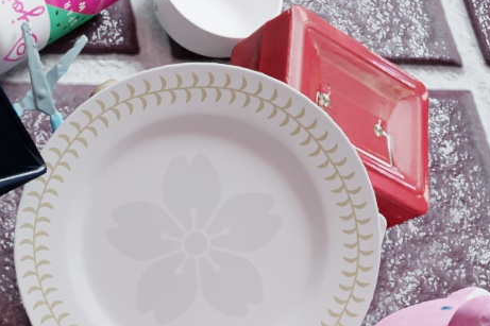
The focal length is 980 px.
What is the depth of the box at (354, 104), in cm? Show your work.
Endpoints: (254, 32), (428, 209)
Real size ≈ 18.8 cm
Size in pixels = sqrt((428 - 254)^2 + (209 - 32)^2) = 248 px
Depth = focal length * real size / size in pixels = 980 * 18.8 / 248 = 74.3 cm
